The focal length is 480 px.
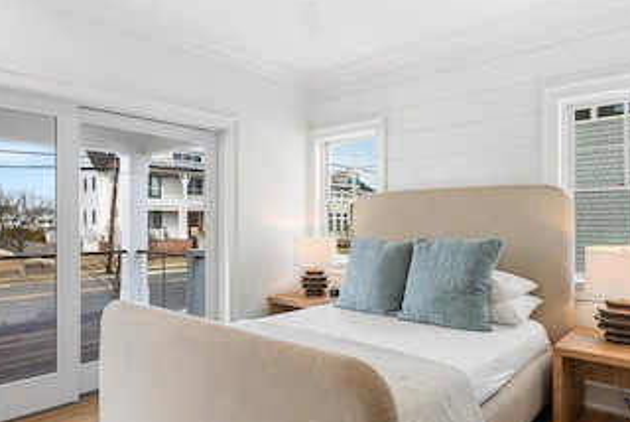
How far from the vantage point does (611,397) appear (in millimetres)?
2873

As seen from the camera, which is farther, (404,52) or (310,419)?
(404,52)

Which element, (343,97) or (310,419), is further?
(343,97)

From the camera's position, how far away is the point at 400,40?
3.74 meters

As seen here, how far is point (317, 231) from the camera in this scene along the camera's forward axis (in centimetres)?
472

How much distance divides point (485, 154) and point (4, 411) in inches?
139

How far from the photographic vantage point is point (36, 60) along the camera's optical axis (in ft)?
9.78

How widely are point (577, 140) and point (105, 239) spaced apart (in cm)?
340

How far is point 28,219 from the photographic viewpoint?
10.2 ft

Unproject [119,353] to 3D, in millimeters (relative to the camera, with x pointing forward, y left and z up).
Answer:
(2293, 906, -667)

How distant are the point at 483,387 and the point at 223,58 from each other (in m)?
3.15

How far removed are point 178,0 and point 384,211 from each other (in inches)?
83.0

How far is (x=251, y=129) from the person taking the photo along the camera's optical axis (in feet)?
13.8

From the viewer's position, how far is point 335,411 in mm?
1312

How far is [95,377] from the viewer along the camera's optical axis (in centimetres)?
339

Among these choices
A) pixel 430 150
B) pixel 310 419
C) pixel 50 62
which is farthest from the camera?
pixel 430 150

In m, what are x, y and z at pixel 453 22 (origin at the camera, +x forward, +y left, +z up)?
(3.37, -1.01, 1.36)

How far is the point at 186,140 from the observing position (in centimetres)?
392

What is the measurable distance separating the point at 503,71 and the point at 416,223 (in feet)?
4.17

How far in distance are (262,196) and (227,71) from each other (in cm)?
109

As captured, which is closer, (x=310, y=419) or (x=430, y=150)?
(x=310, y=419)

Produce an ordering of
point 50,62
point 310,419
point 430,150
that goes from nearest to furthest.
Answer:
point 310,419
point 50,62
point 430,150

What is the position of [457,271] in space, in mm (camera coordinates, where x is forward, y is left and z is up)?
(2738, -844, -348)
